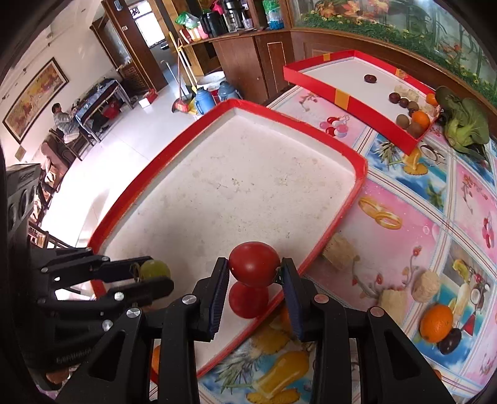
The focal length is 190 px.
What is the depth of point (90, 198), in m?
1.62
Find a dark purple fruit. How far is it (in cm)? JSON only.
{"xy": [394, 97], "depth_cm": 21.3}
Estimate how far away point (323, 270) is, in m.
0.16
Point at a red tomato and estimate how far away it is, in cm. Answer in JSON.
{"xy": [254, 263], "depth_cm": 10.8}
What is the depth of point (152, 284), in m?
0.12
